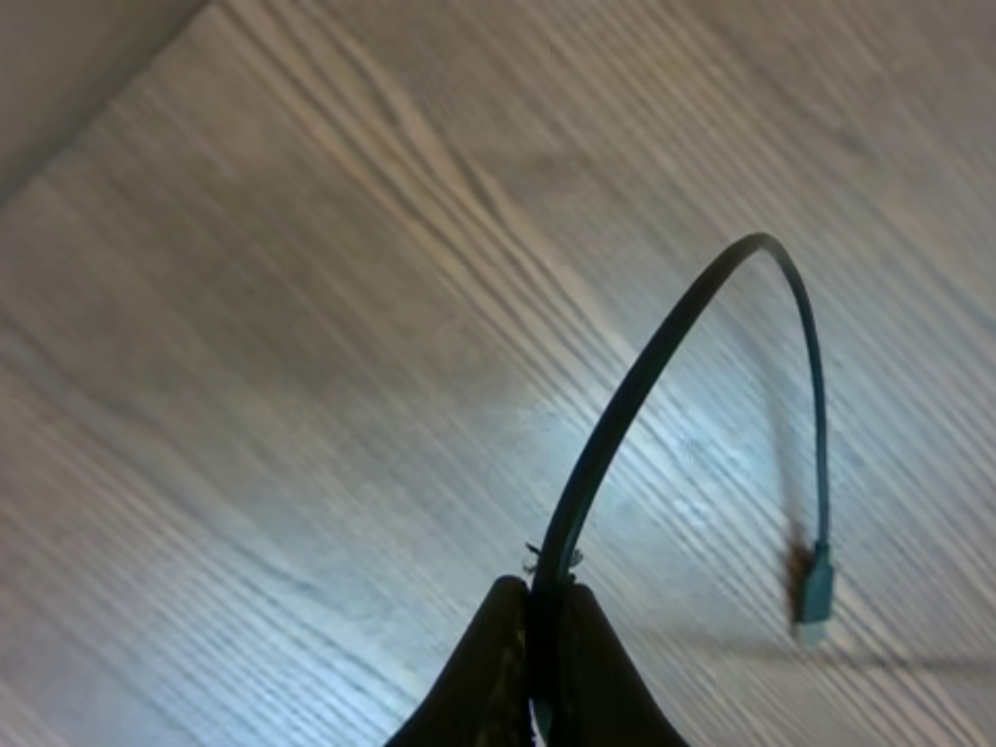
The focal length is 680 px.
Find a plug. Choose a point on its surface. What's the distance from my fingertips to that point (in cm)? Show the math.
Where the fingertips would meet: at (545, 613), depth ≈ 9.5 cm
Plug: at (814, 590), depth ≈ 29.2 cm
Forward = object depth - fingertip depth = 29.2 - 9.5 = 19.7 cm
Right of the fingertips ≈ 11.5 cm
Down from the fingertips ≈ 6.0 cm
Straight-line distance = √(forward² + right² + down²) = √(19.7² + 11.5² + 6.0²) = 23.6 cm
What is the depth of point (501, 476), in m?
0.28
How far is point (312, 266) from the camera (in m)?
0.26
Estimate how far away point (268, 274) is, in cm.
26.4
